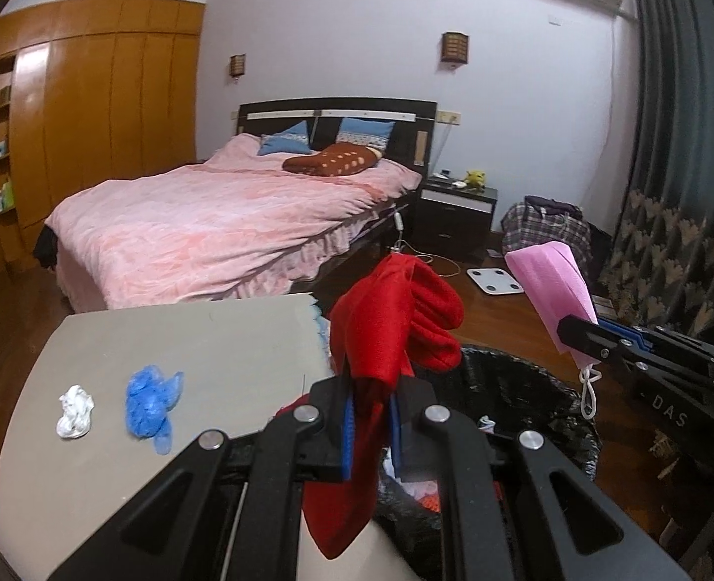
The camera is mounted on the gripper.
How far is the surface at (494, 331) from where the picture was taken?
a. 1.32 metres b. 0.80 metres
a
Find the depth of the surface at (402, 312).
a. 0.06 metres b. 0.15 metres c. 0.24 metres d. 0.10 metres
d
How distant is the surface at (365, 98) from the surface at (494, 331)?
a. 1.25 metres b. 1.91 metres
b
